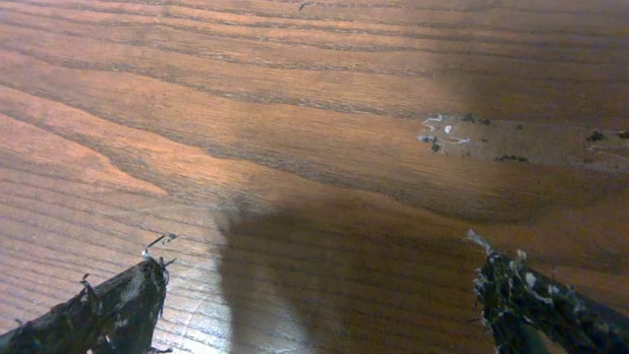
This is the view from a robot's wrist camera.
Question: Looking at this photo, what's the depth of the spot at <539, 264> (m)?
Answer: The depth is 0.103 meters.

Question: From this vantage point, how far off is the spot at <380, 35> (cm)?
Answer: Its depth is about 13.2 centimeters.

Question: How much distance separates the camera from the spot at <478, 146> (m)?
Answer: Its depth is about 0.115 meters.

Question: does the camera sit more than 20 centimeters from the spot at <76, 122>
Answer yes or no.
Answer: No

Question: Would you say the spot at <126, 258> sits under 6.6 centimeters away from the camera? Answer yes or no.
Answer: No

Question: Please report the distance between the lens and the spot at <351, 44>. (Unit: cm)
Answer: Roughly 13.3 centimeters from the viewpoint.

